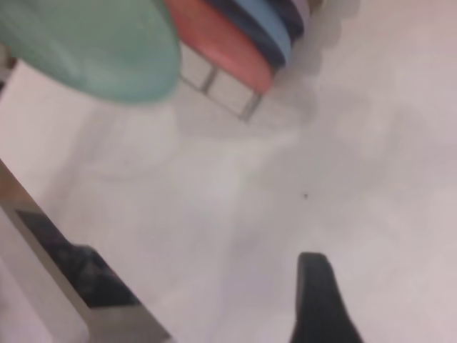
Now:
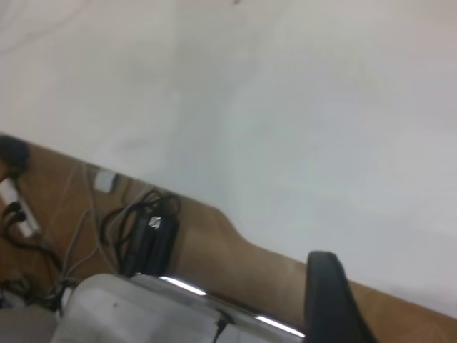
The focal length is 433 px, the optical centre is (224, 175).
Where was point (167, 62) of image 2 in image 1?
[228, 236]
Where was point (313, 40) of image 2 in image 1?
[377, 274]
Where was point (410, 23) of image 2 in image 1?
out of view
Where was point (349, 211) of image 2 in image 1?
out of view
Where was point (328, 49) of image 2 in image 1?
[391, 292]
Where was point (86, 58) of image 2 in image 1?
[165, 204]
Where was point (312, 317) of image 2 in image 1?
on the gripper
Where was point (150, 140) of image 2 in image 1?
[196, 313]
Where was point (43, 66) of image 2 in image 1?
[132, 198]
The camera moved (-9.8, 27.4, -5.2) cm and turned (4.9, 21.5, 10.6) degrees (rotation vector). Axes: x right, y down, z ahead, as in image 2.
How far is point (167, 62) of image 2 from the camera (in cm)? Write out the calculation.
Match in image 1: (228, 236)
Lens distortion: small
Without the rotation = (228, 236) rotated by (-4.9, -21.5, -10.6) degrees = (74, 294)
Disparity in y = 294 - 62 = 232 px
Pixels from centre = 294 - 175 = 119 px
Depth = (focal length * move down - pixels from centre * move ahead) / disparity = (433 * 27.4 - 119 * (-5.2)) / 232 = (11864.2 - (-618.8)) / 232 = 12483 / 232 = 53.8 cm
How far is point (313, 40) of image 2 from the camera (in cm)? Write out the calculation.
Match in image 1: (377, 274)
Lens distortion: small
Without the rotation = (377, 274) rotated by (-4.9, -21.5, -10.6) degrees = (229, 292)
Disparity in y = 292 - 40 = 252 px
Pixels from centre = 292 - 175 = 117 px
Depth = (focal length * move down - pixels from centre * move ahead) / disparity = (433 * 27.4 - 117 * (-5.2)) / 252 = (11864.2 - (-608.4)) / 252 = 12472.6 / 252 = 49.5 cm
